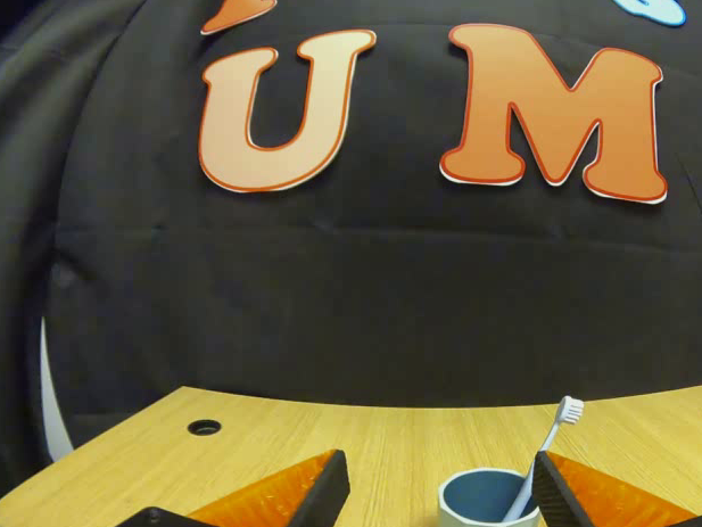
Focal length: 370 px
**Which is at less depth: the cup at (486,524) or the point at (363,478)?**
Should be the cup at (486,524).

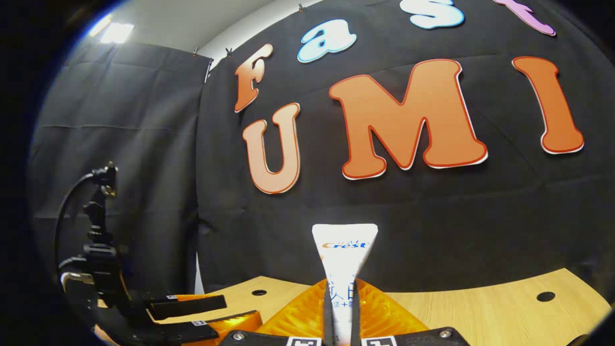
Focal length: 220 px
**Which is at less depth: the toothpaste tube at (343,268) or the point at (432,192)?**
Should be the toothpaste tube at (343,268).

